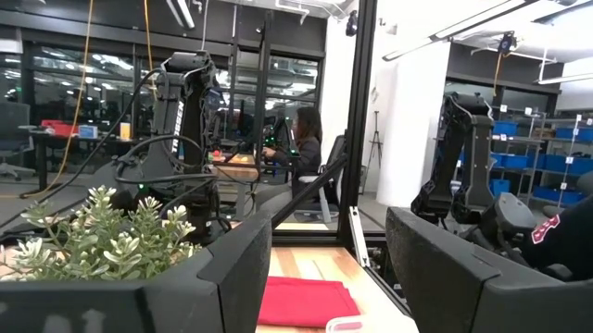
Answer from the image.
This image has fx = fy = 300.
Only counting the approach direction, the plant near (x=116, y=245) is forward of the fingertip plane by 4.0 cm.
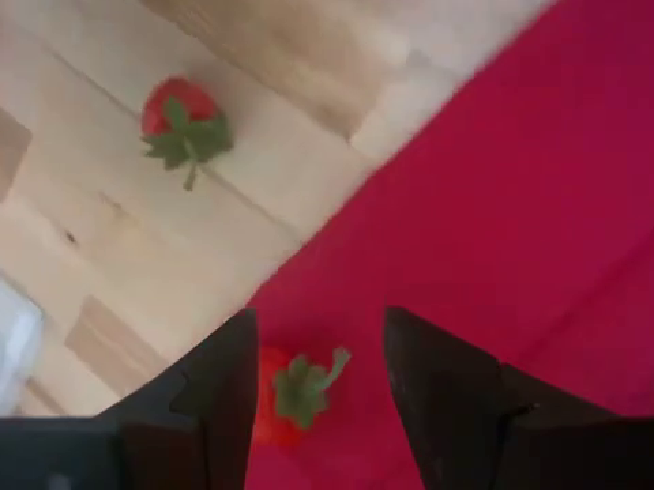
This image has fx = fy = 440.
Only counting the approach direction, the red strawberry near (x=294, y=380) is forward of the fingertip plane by 5.2 cm.
